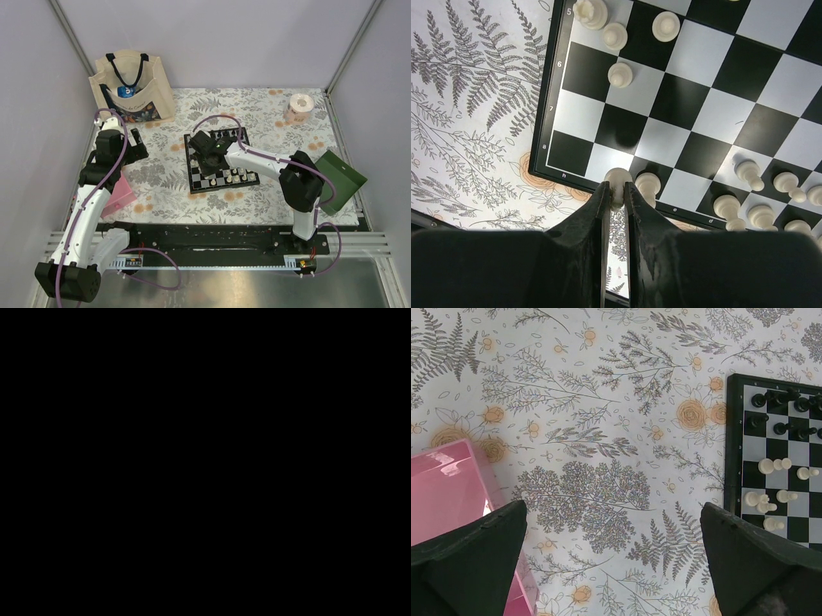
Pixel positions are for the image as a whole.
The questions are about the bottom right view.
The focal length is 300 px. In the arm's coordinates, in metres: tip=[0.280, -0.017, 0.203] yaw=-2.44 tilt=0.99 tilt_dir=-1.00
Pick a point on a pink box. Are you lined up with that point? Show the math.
Pink box: at (423, 505)
Spot straight below the gripper: (579, 505)
Gap right in the picture ≈ -0.162 m
Gap up in the picture ≈ -0.001 m
Picture right, in the arm's axes = (cos(yaw), sin(yaw)) = (cos(-2.44), sin(-2.44)) = (-0.764, -0.645)
Picture up, in the arm's axes = (-sin(yaw), cos(yaw)) = (0.645, -0.764)
Move = gap right × picture right + gap up × picture up = -0.162 × (-0.764, -0.645) + (-0.001) × (0.645, -0.764) = (0.123, 0.105) m
Target = tip + move = (0.280, -0.017) + (0.123, 0.105) = (0.403, 0.088) m
Length of the move = √(0.123² + 0.105²) = 0.162 m
Lined up (within 0.02 m)? 0.162 ≥ 0.02, so no
